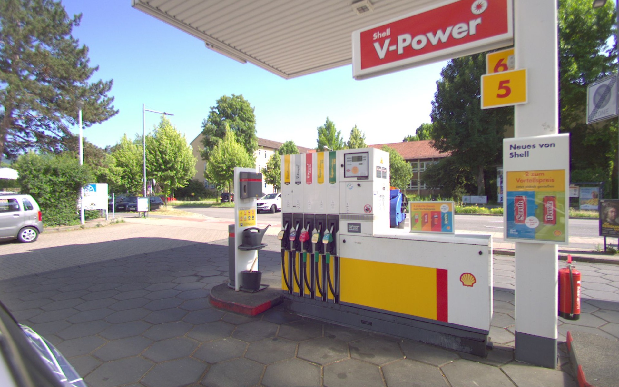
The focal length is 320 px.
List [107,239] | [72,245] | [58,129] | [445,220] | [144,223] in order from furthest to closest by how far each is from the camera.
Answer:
[58,129] → [144,223] → [107,239] → [72,245] → [445,220]

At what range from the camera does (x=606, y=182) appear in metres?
30.3

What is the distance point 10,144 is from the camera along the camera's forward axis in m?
20.9

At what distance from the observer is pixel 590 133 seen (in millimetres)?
36660

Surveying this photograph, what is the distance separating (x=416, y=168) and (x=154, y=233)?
7025 cm

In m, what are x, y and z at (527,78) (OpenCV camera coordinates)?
(1.87, -0.93, 2.69)

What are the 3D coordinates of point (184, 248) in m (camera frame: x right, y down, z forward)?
(-3.46, 1.56, 9.27)

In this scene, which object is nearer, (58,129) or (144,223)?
(144,223)

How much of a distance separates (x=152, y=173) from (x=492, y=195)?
3901 cm

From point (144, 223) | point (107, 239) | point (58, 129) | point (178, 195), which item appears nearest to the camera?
point (107, 239)

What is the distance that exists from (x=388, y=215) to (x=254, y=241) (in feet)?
23.8

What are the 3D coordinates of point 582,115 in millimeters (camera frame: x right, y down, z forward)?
(31972, -8540, 37013)

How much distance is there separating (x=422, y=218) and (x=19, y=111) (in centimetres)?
2242

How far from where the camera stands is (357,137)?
35980mm

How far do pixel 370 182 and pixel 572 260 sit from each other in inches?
245

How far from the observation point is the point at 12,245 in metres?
10.6

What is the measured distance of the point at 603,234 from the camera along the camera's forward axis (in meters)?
13.5

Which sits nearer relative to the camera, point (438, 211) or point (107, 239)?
point (438, 211)

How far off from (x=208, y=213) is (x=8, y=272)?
22.3 meters

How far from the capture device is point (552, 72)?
2636 millimetres

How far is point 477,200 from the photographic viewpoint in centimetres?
3564

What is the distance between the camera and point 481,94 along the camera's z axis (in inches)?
110

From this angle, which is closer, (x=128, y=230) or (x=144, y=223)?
(x=128, y=230)
